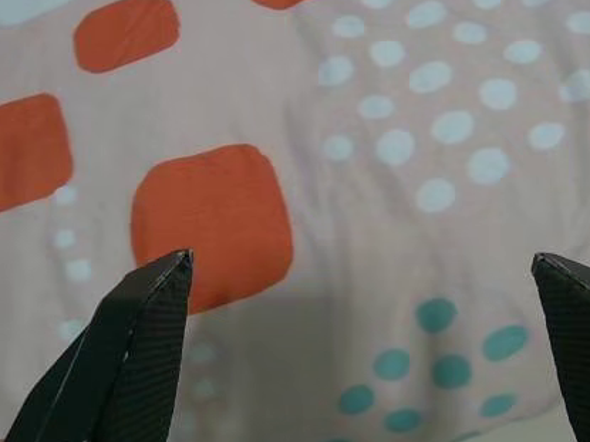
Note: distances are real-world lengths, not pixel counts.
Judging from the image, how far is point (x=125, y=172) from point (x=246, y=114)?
approximately 4.8 cm

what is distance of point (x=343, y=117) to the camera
approximately 20.6 cm

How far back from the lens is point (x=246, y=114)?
approximately 21.0 cm

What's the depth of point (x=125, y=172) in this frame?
approximately 20.8 cm

